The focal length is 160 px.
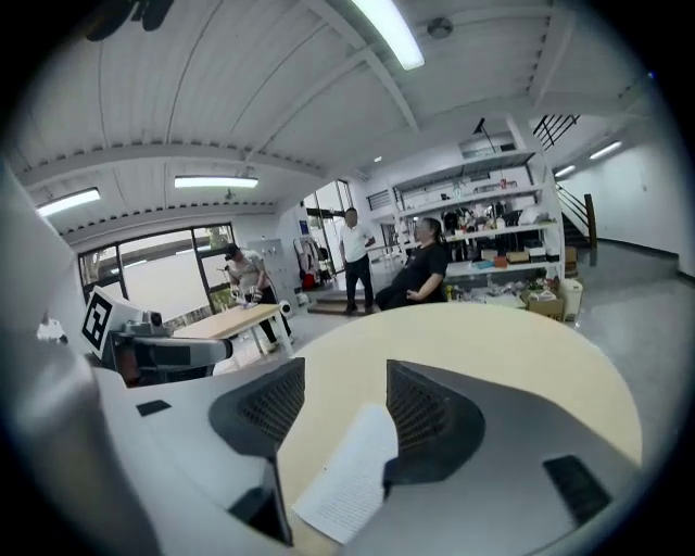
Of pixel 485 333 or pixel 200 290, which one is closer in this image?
pixel 485 333

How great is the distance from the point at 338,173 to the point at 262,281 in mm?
2413

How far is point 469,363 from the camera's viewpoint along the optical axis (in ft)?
1.121

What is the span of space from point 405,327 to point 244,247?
411.6 cm

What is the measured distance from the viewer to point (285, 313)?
340.3cm

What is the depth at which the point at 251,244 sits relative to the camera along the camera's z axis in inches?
124.66

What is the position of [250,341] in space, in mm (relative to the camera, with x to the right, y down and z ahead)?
(-1719, 1109, 2661)

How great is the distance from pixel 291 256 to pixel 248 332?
2362 millimetres

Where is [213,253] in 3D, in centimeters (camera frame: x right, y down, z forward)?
(-298.3, -62.6, 312.7)

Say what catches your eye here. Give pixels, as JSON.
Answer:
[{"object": "printed page", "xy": [348, 479]}]

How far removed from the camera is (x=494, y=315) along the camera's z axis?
19.28 inches

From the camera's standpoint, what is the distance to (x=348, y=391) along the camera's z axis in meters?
0.381

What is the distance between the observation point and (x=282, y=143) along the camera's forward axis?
6.055 feet

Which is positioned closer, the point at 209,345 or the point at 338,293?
the point at 209,345

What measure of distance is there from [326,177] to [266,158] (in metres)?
1.300

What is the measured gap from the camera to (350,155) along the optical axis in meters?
2.526

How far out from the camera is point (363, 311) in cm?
251.1

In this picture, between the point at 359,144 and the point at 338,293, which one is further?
the point at 338,293
